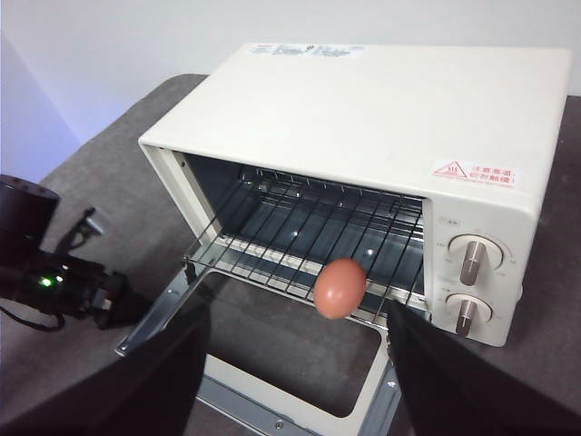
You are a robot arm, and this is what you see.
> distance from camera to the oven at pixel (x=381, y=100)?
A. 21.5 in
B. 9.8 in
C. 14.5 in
C
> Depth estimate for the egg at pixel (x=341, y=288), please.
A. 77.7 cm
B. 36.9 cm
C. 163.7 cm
B
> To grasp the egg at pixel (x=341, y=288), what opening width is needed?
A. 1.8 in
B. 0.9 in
A
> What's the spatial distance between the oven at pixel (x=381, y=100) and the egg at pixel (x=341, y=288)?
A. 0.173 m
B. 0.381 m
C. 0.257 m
A
